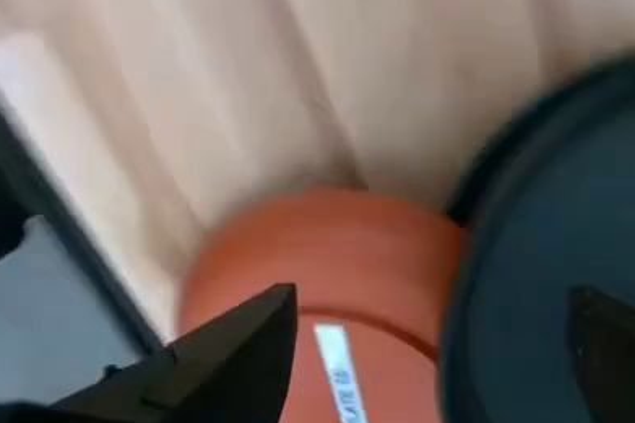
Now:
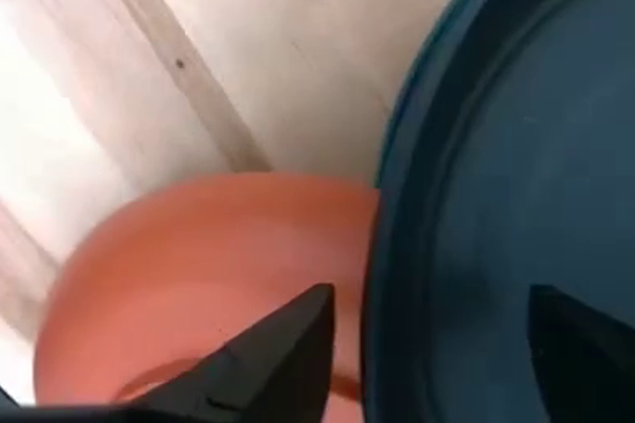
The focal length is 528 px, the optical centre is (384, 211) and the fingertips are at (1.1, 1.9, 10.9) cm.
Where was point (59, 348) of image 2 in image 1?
[203, 295]
